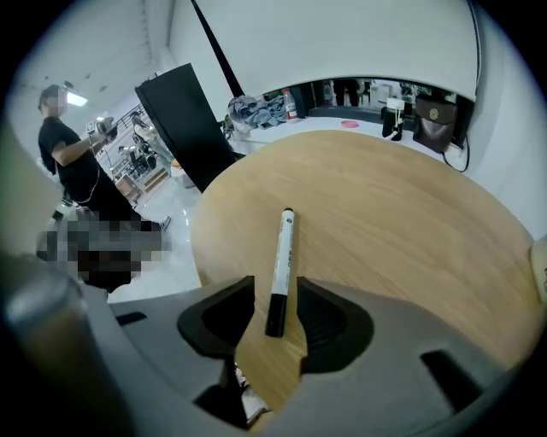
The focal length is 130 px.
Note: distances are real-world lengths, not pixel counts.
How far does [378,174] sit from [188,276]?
1.01 m

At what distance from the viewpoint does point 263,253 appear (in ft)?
0.51

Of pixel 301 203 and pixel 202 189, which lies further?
pixel 202 189

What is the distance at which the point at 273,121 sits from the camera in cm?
79.6

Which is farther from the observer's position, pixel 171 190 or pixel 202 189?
pixel 171 190

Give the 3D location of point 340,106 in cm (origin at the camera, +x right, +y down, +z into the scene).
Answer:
(43.3, -71.6, 64.8)

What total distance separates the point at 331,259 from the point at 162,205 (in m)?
2.13

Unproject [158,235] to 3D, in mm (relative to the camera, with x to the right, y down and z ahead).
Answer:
(-1147, 209, 1018)

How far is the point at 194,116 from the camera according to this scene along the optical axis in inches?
26.69

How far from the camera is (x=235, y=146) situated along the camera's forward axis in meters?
1.45

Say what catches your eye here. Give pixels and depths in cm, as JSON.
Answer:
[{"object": "marker", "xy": [279, 255], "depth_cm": 13.5}]

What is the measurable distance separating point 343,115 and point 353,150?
63.4 centimetres

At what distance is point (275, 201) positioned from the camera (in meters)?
0.21

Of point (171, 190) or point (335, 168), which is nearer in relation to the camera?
point (335, 168)

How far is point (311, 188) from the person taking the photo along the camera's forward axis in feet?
0.68

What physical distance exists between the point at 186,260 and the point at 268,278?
3.035ft

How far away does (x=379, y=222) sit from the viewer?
0.444ft

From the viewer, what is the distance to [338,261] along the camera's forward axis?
125 mm
